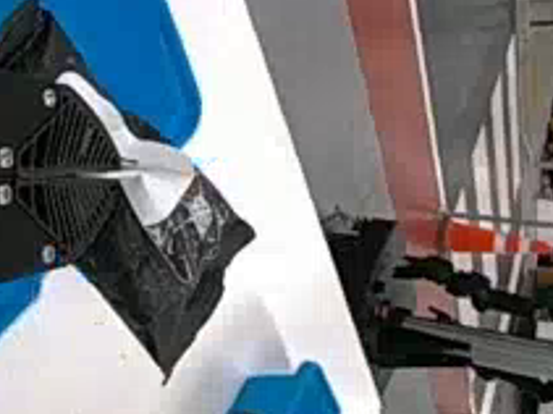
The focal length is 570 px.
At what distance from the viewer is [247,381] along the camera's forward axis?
595mm

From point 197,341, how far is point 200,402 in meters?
0.059

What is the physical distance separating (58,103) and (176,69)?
20.4 centimetres

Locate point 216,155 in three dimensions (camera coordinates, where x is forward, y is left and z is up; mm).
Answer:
(524, 55, 48)

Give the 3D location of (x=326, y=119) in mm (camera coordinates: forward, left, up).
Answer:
(2427, -216, 381)

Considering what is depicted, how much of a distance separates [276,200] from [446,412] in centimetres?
477.3

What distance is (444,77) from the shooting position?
397.8cm

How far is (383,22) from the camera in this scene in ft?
9.666

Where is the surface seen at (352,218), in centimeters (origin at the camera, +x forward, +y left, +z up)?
(232.5, -31.3, -4.6)

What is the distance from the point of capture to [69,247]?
17.9cm

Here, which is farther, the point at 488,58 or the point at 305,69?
the point at 488,58

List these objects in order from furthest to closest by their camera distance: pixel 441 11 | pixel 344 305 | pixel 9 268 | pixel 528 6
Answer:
pixel 528 6 > pixel 441 11 > pixel 344 305 > pixel 9 268

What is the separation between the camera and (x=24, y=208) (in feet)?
0.531

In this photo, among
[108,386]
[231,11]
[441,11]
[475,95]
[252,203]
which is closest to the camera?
[108,386]

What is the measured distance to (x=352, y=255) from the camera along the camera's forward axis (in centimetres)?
215.5

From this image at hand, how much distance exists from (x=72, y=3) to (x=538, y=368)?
1.997 metres

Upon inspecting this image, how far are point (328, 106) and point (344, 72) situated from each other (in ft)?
0.721

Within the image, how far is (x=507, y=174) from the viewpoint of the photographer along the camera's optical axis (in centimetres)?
644.9

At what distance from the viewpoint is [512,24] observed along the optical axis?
6.190 m

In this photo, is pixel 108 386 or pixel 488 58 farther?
pixel 488 58

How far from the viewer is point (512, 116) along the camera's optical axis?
21.476 feet

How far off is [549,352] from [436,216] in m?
2.175

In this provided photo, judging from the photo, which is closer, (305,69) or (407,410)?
(305,69)
